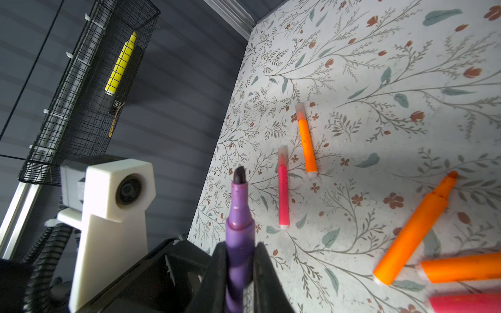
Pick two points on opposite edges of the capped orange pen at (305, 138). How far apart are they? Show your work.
Physical size ≈ 13.4 cm
Edges: (298, 103), (313, 176)
Size in the image = √((313 − 298)² + (176 − 103)²) = 75 px
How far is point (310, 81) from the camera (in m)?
0.337
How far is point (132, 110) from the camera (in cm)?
48.0
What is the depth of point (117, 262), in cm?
12.2
